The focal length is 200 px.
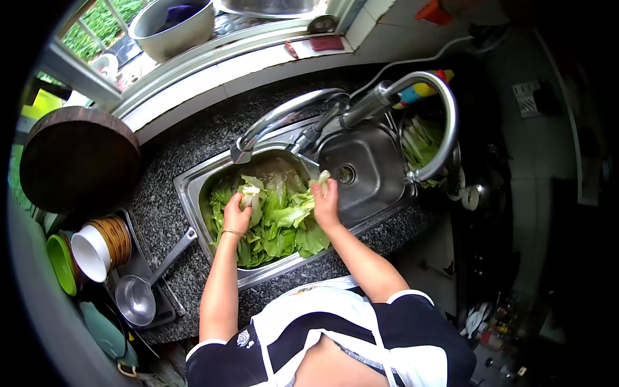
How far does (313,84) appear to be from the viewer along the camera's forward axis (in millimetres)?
522

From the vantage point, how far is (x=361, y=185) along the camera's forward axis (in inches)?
30.81

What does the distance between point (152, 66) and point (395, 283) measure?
0.837 m

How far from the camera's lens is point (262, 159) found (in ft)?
2.017

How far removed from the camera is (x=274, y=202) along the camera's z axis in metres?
0.612

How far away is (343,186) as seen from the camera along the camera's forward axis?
2.533ft

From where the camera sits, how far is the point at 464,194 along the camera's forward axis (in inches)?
26.15

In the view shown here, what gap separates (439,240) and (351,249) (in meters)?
0.692

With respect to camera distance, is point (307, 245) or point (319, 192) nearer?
point (319, 192)

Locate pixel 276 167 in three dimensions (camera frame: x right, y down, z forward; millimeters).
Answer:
(-118, -109, 634)

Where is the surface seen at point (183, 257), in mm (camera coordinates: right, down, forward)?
(-370, 161, 463)

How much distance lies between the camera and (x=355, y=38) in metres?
0.359

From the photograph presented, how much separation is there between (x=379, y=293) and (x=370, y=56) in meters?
0.591

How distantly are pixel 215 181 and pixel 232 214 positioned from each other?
211mm

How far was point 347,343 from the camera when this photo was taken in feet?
0.672

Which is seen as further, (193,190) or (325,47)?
(193,190)

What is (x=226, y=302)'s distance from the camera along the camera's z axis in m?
0.349

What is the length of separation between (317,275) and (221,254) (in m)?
0.289

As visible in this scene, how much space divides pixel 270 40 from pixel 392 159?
587 mm

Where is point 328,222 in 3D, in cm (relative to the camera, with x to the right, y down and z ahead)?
(3.6, 4.9, 45.5)
